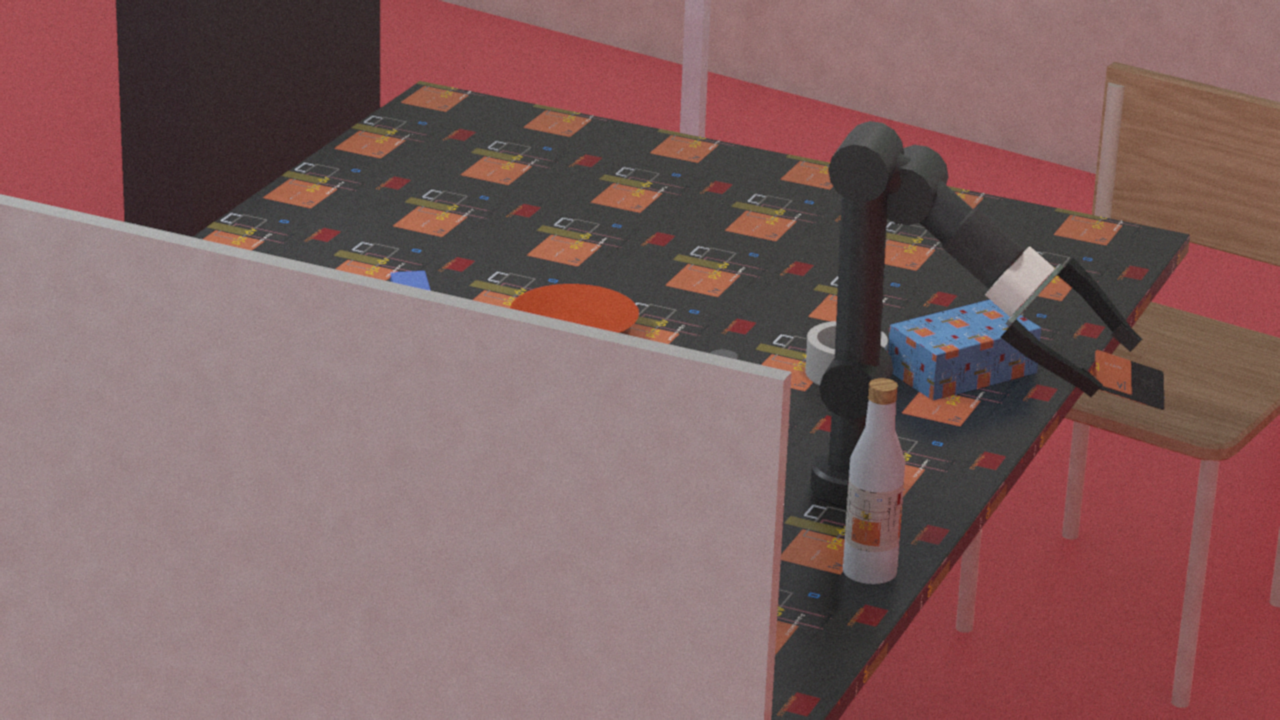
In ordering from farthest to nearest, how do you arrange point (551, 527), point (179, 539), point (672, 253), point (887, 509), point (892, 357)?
point (672, 253) → point (892, 357) → point (887, 509) → point (179, 539) → point (551, 527)

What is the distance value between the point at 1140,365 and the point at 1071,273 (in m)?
0.130

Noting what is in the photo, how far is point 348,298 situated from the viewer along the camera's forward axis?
124.11 inches

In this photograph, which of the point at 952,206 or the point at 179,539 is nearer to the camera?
the point at 179,539

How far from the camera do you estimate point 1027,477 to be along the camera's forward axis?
18.863ft

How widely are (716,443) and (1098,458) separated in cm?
287.9

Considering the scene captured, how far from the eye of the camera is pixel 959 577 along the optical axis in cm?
542.5

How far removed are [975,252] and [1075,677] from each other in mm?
1671

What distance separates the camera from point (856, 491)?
358.2cm

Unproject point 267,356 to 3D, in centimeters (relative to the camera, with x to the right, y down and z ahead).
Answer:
(-36.6, -0.3, 322.1)

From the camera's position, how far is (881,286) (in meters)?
3.685

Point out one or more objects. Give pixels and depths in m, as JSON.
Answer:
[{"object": "plate", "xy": [580, 306], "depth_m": 4.225}, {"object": "card", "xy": [1130, 380], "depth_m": 3.640}]

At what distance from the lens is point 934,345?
4.024 metres

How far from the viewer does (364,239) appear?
14.463 ft

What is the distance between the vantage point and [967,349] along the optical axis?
4.026 m

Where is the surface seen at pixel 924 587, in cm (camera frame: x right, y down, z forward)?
(31.4, 25.1, 362.2)

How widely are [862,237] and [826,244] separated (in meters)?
0.799

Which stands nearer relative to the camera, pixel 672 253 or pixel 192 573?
pixel 192 573
